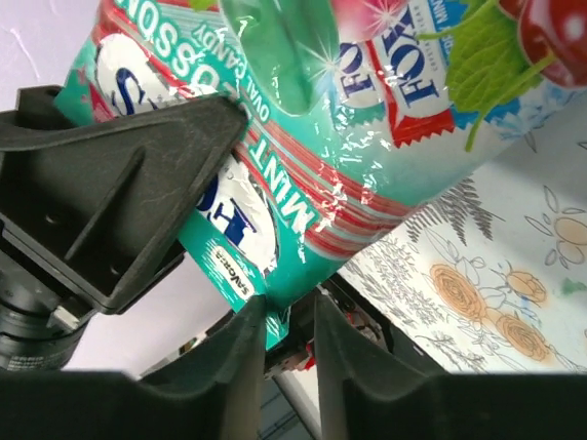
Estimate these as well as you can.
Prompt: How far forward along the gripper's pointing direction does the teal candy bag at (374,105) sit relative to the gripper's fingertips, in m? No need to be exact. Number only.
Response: 0.01

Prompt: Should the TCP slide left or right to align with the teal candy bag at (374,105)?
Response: right

